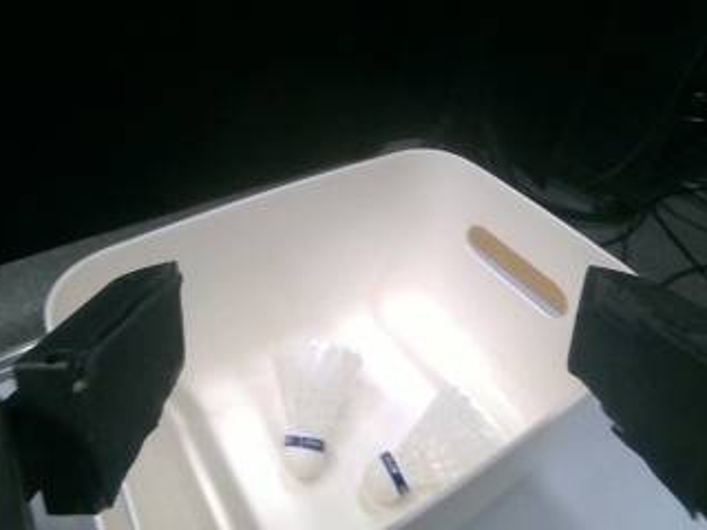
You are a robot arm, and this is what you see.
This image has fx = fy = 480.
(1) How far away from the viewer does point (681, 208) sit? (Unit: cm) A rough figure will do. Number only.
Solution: 164
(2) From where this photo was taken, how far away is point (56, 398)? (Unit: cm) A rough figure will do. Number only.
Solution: 6
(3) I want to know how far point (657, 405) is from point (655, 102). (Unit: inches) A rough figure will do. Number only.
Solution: 55
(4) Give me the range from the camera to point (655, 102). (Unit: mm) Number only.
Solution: 1214
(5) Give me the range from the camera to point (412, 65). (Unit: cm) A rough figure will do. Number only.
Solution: 140
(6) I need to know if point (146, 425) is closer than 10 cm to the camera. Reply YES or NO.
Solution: YES
